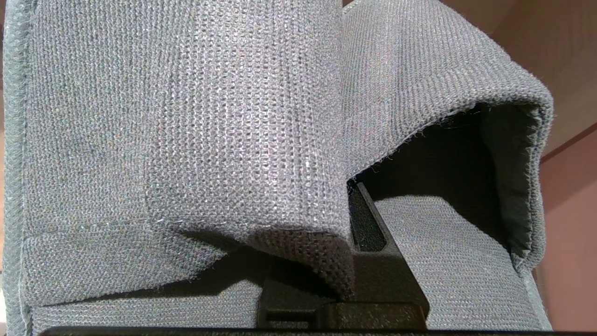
**Question:** How far is pixel (544, 73) from where the picture was taken?
**Answer:** 71.3 centimetres

**Question:** At what distance from the camera does pixel (571, 272) appear?
**Answer:** 58.8 centimetres

**Question:** Looking at this photo, what's the depth of pixel (571, 31)?
**Answer:** 65.3 centimetres

**Question:** Say which is nearer to the lens: pixel (581, 167) or pixel (491, 26).
**Answer:** pixel (581, 167)

**Question:** How far away from the viewer does pixel (554, 255) sit?
**Answer:** 63.0 centimetres

